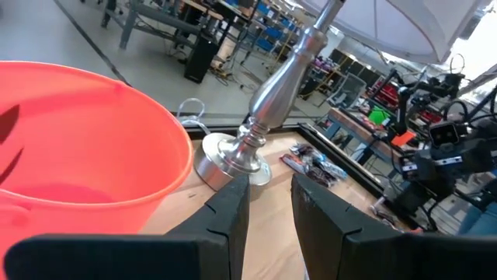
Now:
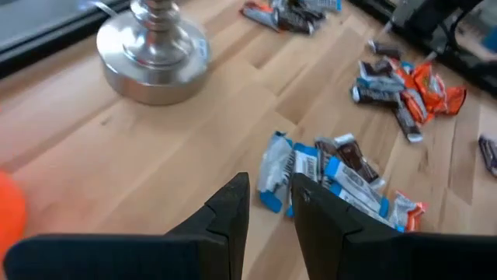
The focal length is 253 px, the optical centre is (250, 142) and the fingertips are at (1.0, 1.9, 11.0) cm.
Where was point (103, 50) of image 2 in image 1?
[205, 147]
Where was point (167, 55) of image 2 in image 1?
[245, 162]
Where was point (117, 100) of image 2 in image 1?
[201, 184]
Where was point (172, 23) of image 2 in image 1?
[258, 145]
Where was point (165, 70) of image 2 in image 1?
[242, 171]
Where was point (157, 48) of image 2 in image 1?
[242, 155]
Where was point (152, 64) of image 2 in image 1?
[234, 164]
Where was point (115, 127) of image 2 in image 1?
[197, 201]
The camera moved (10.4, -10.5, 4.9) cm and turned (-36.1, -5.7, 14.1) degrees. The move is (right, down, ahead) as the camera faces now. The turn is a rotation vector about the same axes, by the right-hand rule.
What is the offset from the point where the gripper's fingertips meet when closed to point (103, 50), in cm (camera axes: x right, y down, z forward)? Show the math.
In image 1: (205, 147)
Lens distortion: small
Without the rotation = (205, 147) rotated by (36.1, 5.7, -14.1) degrees = (205, -21)
Disparity in x = 205 - 103 = 102 px
Pixels from centre = 205 - 250 = -45 px
Depth = (focal length · move right - pixels from centre · move ahead) / disparity = (253 · 10.4 - (-45) · 4.9) / 102 = (2631.2 - (-220.5)) / 102 = 2851.7 / 102 = 28.0 cm
Right of the camera ≈ -16.5 cm
Down from the camera ≈ -10.3 cm
Offset = (right, down, depth) - fingertips = (-16.5, -10.3, 28.0) - (1.0, 1.9, 11.0) = (-17.5, -12.2, 17.0) cm
Is that point where the fingertips would close? no
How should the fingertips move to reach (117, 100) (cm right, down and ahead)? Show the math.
In image 1: (201, 184)
Lens distortion: small
Without the rotation = (201, 184) rotated by (36.1, 5.7, -14.1) degrees = (215, 26)
Disparity in x = 215 - 117 = 98 px
Pixels from centre = 215 - 250 = -35 px
Depth = (focal length · move right - pixels from centre · move ahead) / disparity = (253 · 10.4 - (-35) · 4.9) / 98 = (2631.2 - (-171.5)) / 98 = 2802.7 / 98 = 28.6 cm
Right of the camera ≈ -15.2 cm
Down from the camera ≈ -4.7 cm
Offset = (right, down, depth) - fingertips = (-15.2, -4.7, 28.6) - (1.0, 1.9, 11.0) = (-16.2, -6.6, 17.6) cm
Is that point where the fingertips would close? no
